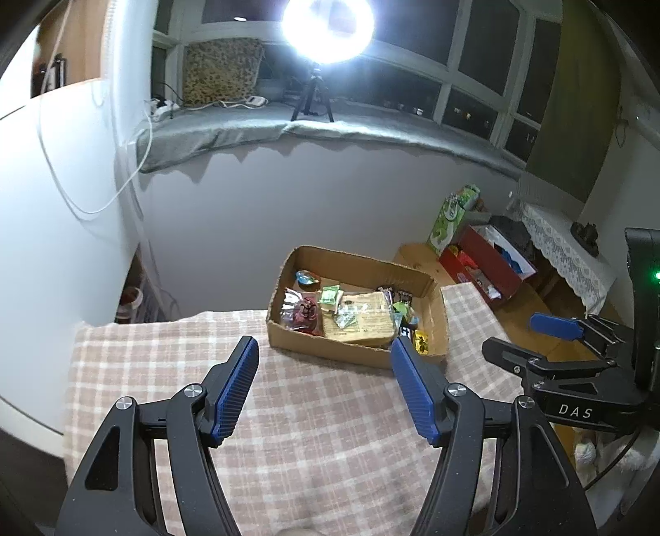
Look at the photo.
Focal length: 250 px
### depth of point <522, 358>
About 118 millimetres

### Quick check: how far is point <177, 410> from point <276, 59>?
About 1346 millimetres

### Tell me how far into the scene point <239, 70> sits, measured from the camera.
About 862 millimetres

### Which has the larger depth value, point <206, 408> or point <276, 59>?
Point <276, 59>

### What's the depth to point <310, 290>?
About 433 millimetres

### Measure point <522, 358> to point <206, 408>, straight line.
About 172 millimetres

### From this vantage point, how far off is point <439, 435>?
About 61 millimetres

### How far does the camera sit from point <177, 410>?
About 64 millimetres

